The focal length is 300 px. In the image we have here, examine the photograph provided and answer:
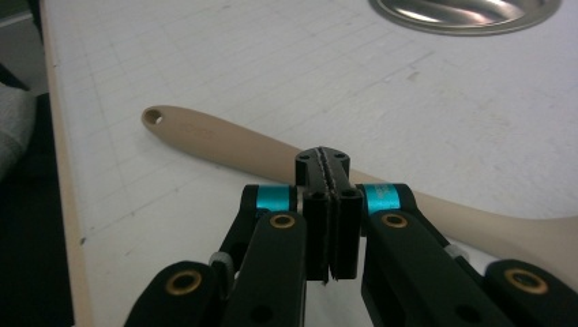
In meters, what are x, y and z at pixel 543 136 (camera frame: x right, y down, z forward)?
(0.129, -0.013, 0.149)

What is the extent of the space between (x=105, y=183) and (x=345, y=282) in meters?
0.139

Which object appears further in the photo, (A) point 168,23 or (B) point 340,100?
(A) point 168,23

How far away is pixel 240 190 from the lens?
0.150 metres

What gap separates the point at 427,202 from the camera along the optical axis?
11.8cm

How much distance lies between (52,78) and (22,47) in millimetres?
2373

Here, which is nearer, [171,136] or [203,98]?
[171,136]

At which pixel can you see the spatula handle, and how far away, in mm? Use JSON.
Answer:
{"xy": [218, 139], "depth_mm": 161}

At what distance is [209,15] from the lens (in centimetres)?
28.4

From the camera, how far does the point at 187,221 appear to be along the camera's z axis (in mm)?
143

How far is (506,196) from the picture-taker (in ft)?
0.430

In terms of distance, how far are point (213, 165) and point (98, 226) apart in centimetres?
6.4

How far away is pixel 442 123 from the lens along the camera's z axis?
16.3cm

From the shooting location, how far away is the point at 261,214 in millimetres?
76

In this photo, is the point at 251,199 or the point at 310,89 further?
the point at 310,89

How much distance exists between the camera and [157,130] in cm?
17.2

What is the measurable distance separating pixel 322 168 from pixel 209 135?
0.094 metres

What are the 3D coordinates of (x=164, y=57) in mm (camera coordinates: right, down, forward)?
(-103, -87, 243)
